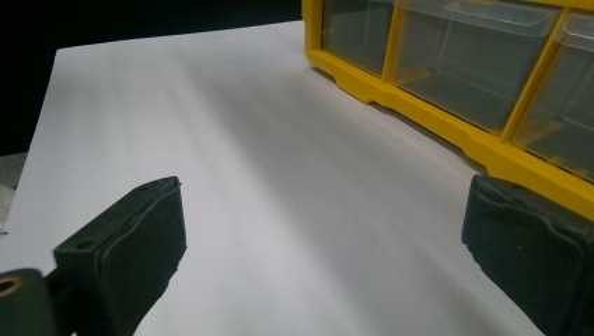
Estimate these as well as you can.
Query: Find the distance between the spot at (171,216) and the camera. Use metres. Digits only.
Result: 0.080
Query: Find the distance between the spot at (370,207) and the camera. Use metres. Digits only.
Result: 0.197
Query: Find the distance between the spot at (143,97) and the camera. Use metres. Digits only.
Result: 0.331
